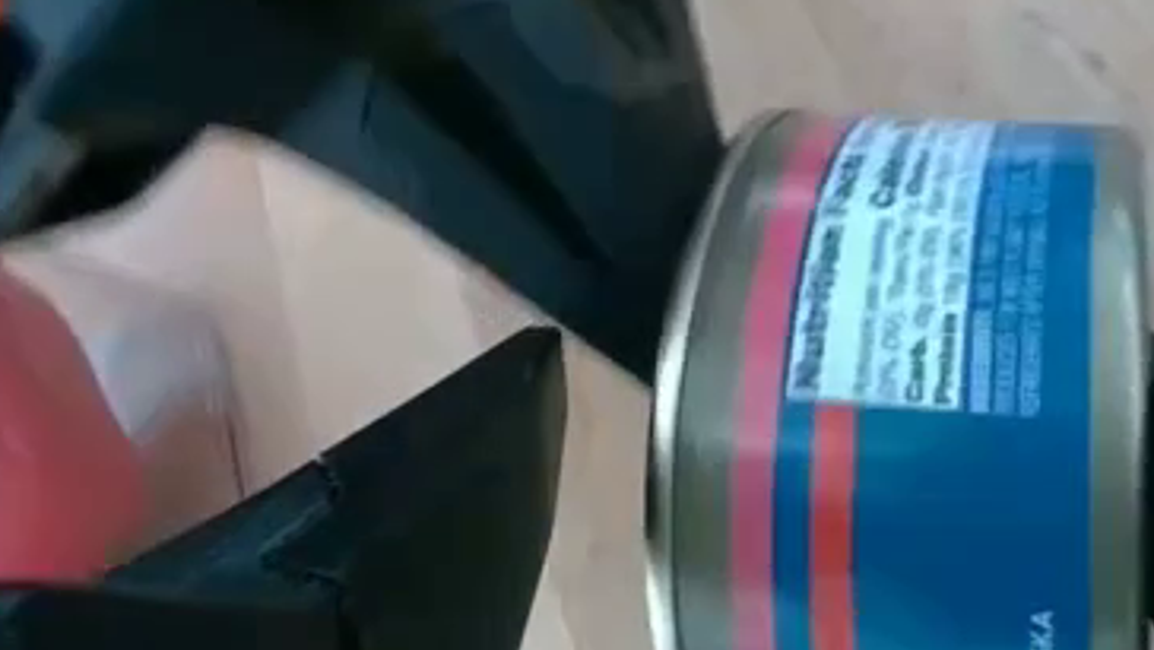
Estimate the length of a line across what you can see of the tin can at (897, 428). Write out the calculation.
True span ≈ 4.2 cm
Edges: (655, 427), (1143, 431)
Apparent span = √((1143 - 655)² + (431 - 427)²) = 488 px
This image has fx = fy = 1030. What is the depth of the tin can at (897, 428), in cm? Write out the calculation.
Depth = focal length × true span / apparent span = 1030 × 4.2 / 488 = 8.9 cm
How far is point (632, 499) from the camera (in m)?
0.18
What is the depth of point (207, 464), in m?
0.23
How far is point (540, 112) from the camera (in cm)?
10.3
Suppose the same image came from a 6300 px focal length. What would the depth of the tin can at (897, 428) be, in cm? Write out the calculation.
Depth = focal length × true span / apparent span = 6300 × 4.2 / 488 = 54.2 cm
